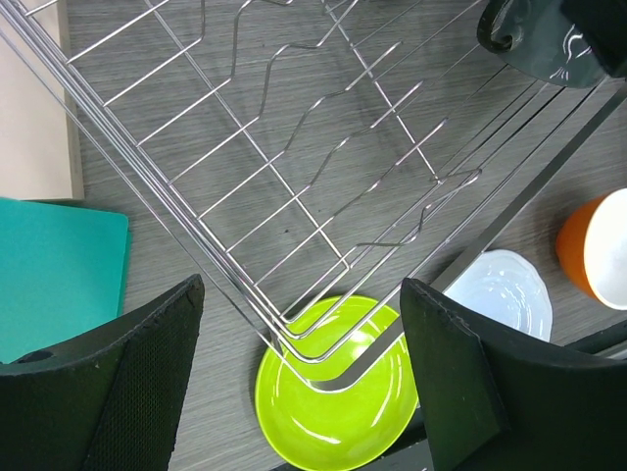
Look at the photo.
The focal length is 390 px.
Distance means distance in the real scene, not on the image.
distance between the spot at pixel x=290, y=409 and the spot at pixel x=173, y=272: 14.7 cm
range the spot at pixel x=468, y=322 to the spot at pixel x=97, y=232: 25.3 cm
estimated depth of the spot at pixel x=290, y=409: 31.7 cm
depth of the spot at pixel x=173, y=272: 29.0 cm
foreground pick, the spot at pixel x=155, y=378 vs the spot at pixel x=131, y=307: the spot at pixel x=155, y=378
